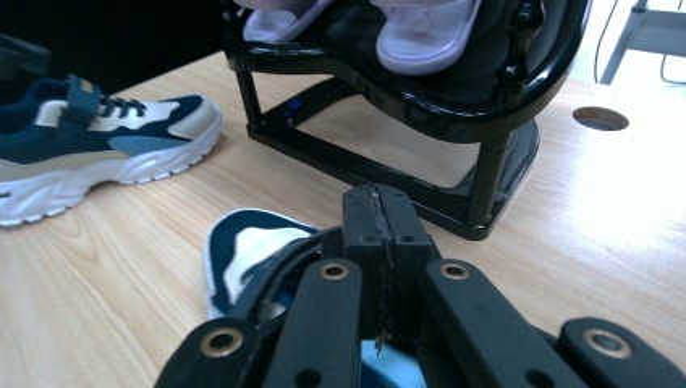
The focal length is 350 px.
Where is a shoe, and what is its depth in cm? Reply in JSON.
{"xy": [84, 138], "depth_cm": 29.7}
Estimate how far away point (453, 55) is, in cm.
20.1
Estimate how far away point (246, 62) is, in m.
0.288
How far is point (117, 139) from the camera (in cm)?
31.0
